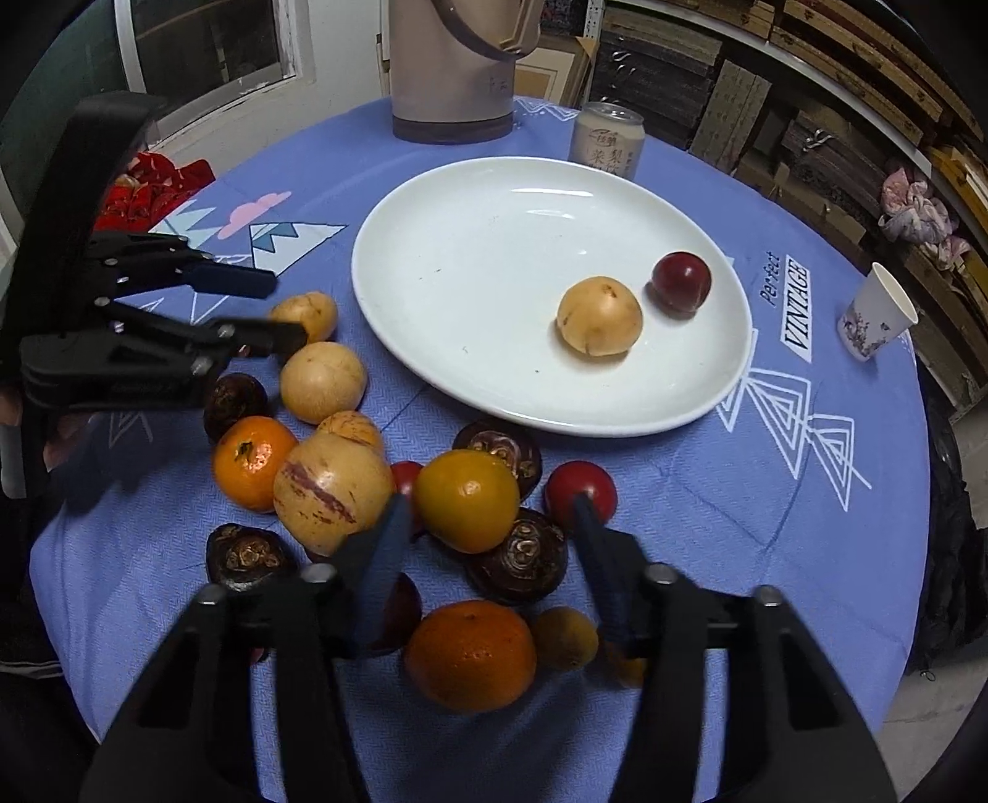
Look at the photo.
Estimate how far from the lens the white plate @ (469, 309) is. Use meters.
approximately 0.218 m
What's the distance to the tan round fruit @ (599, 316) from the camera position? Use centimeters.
approximately 17.9 cm
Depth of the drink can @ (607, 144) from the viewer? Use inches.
approximately 9.9 in
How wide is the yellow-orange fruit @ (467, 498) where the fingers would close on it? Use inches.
approximately 1.5 in
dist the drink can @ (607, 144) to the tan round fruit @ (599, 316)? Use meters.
approximately 0.196 m
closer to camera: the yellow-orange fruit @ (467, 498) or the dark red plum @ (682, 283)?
the yellow-orange fruit
